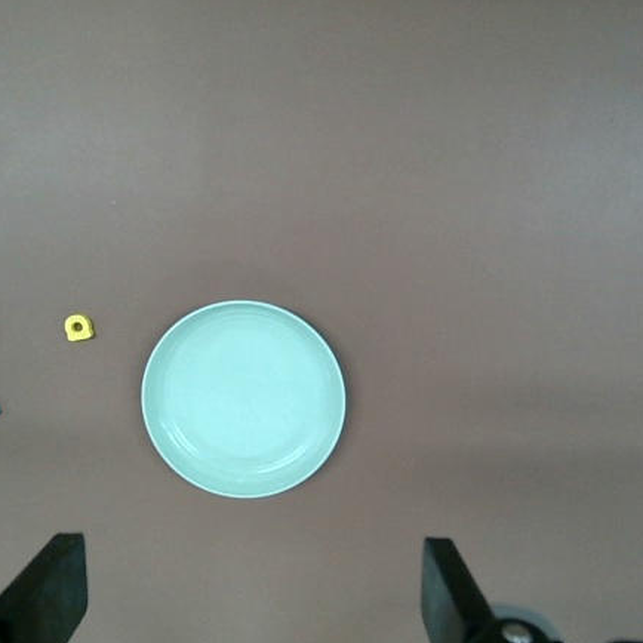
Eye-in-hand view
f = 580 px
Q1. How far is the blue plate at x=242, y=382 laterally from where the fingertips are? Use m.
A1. left by 0.040 m

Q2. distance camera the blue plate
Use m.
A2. ~0.573 m

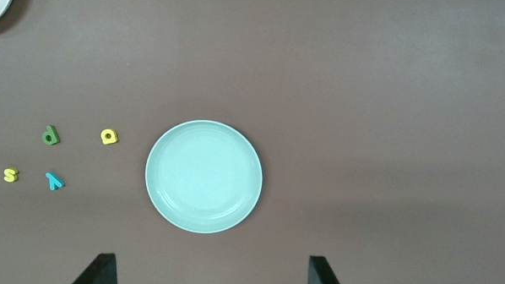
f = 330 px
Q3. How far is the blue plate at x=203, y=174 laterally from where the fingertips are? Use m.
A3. left by 0.043 m

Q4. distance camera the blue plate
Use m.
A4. ~0.572 m

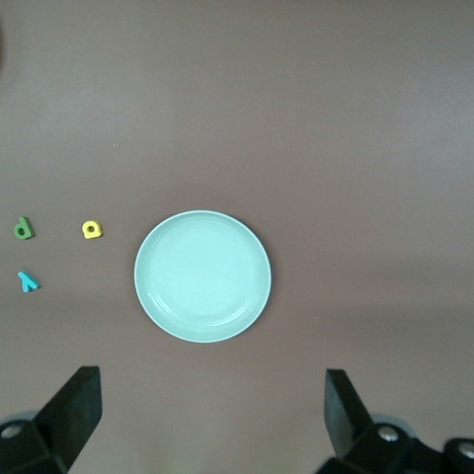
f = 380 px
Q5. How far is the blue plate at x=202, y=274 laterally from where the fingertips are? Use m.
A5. left by 0.043 m

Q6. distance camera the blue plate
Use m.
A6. ~0.572 m

